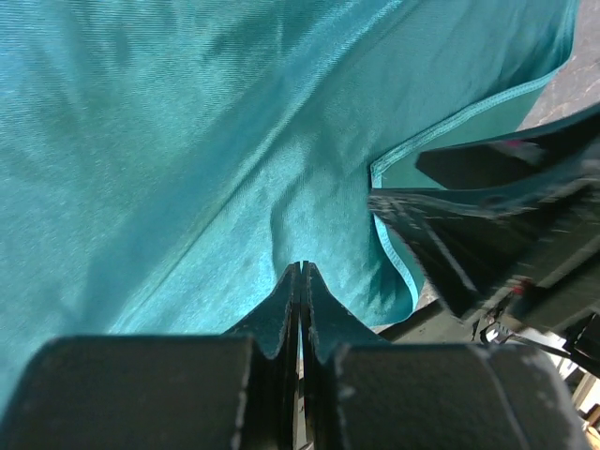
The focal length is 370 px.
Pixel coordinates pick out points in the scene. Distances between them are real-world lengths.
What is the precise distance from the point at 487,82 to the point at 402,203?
0.135 m

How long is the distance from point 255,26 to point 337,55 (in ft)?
0.145

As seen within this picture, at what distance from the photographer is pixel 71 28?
0.382 feet

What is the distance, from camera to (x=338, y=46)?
17.2cm

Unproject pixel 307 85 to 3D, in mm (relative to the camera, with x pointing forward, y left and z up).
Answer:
(172, -1, 66)

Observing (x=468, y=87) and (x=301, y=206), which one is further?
(x=468, y=87)

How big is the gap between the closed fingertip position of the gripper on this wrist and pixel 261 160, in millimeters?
60

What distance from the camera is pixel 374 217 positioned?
0.239m

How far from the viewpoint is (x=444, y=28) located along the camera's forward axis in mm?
203

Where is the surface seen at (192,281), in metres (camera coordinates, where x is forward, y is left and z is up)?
(0.184, 0.057, -0.028)

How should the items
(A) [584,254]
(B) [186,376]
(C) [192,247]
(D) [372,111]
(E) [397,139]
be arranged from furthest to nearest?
(E) [397,139], (D) [372,111], (C) [192,247], (A) [584,254], (B) [186,376]

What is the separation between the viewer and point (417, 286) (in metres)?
0.282

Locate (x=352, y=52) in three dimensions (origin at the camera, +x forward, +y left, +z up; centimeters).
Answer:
(17.7, -2.3, 8.5)

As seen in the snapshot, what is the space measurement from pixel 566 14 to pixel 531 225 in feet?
0.758

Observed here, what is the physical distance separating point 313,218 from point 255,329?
0.432 ft

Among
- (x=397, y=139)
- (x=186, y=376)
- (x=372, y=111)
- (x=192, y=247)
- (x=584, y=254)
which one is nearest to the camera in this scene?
(x=186, y=376)

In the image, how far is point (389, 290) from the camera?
28.2 centimetres

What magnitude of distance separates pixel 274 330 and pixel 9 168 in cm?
11.1

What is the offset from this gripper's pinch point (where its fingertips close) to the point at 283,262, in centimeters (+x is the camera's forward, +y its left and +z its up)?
(6.4, 1.1, -0.2)

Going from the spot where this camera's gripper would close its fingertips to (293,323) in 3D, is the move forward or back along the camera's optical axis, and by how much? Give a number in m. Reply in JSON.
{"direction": "back", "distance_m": 0.061}

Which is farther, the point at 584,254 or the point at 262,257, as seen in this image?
the point at 262,257

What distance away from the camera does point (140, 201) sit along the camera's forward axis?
0.501 feet

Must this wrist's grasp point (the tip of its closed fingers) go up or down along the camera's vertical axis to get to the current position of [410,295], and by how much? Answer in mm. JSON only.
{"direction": "down", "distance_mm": 33}

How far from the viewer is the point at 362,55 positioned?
0.595 feet

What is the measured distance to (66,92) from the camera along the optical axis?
0.123 meters

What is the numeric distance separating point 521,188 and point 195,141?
126 millimetres

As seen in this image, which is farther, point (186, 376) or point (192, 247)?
point (192, 247)
